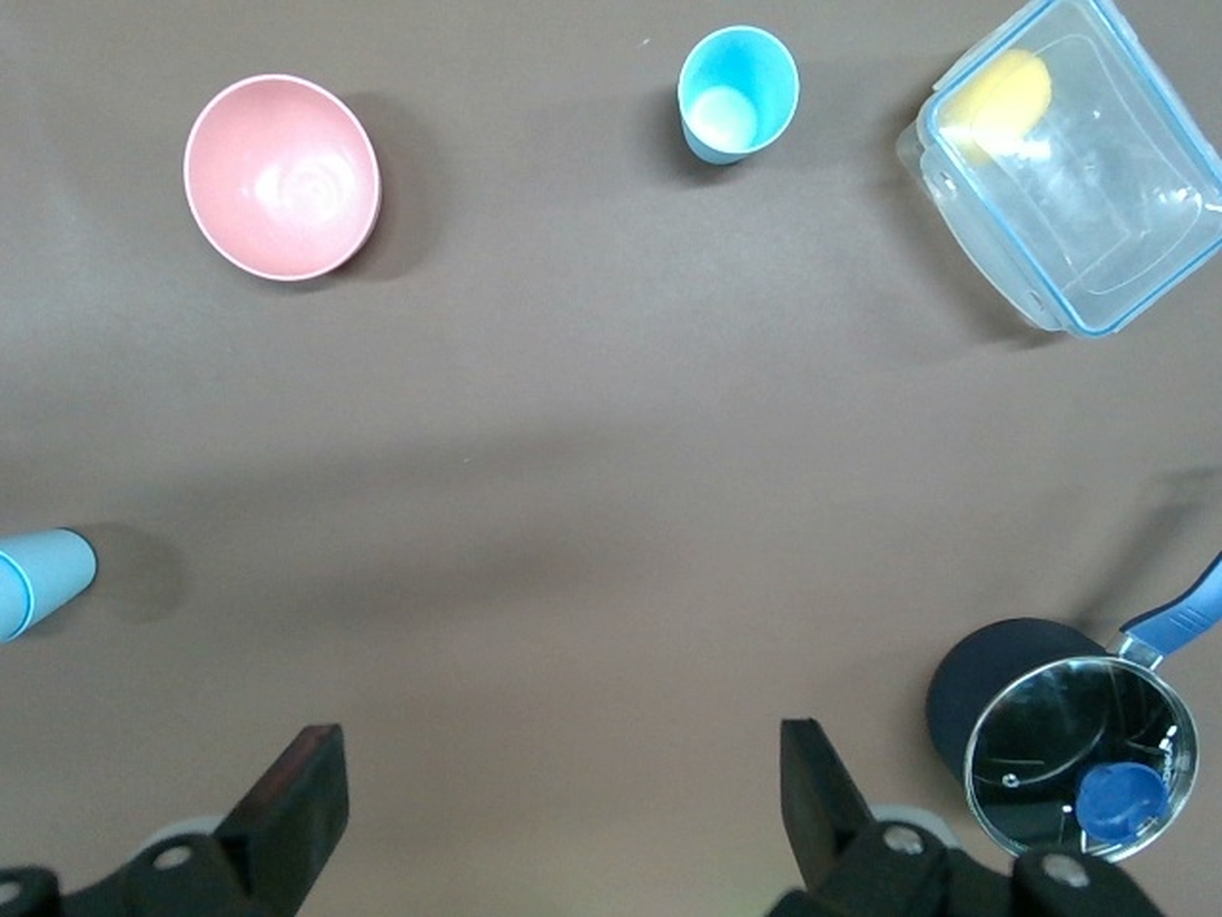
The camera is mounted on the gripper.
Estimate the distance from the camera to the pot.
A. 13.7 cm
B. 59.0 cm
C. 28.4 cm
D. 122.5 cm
B.
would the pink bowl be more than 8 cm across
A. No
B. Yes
B.
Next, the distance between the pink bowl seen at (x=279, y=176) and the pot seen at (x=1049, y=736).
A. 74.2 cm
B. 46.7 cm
A.
